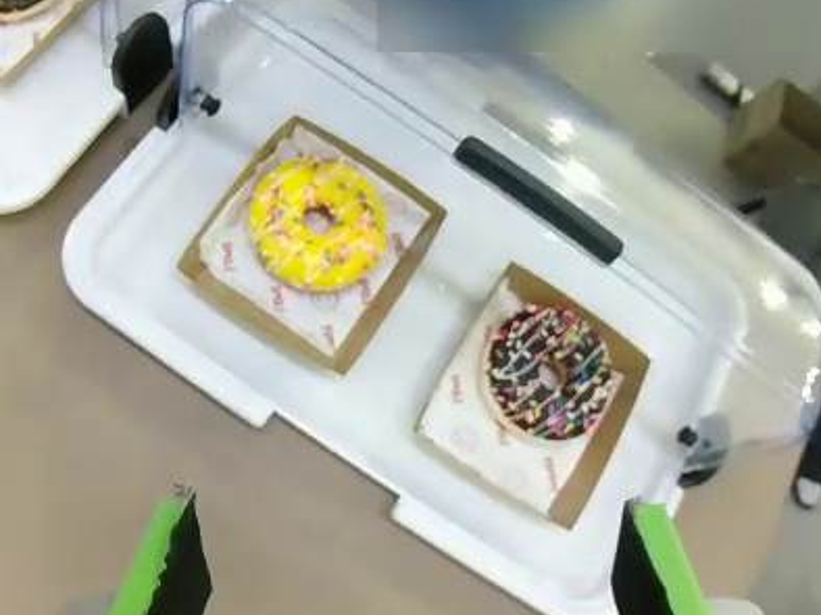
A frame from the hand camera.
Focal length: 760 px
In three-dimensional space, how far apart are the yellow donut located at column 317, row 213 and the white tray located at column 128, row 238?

130 mm

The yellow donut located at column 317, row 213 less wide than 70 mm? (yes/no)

No

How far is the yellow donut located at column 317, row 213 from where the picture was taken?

515 mm

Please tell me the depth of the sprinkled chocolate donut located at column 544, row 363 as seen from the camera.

505 mm

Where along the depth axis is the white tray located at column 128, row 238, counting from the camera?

487 mm

